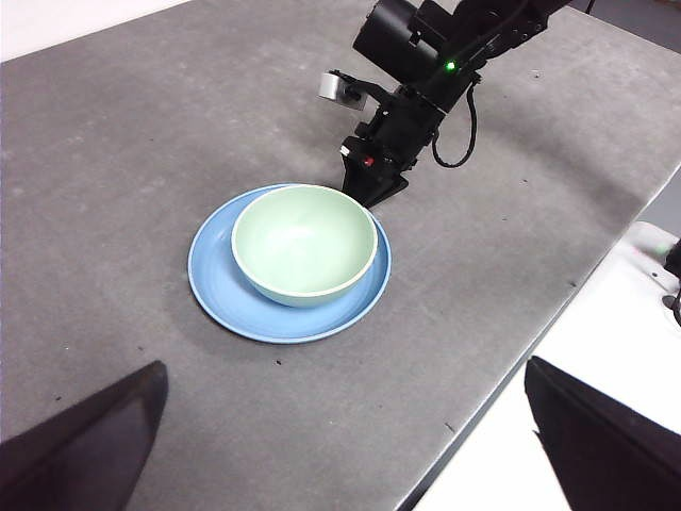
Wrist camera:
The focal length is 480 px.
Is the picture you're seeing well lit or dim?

Well lit

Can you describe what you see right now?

A pale green bowl sits on a blue plate on a dark grey table, with a black robot arm reaching in beside it and dark gripper fingers showing at the bottom corners.

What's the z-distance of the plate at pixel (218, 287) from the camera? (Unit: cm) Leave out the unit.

47.4

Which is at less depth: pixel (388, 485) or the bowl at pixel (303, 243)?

pixel (388, 485)

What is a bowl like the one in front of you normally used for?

Holding food

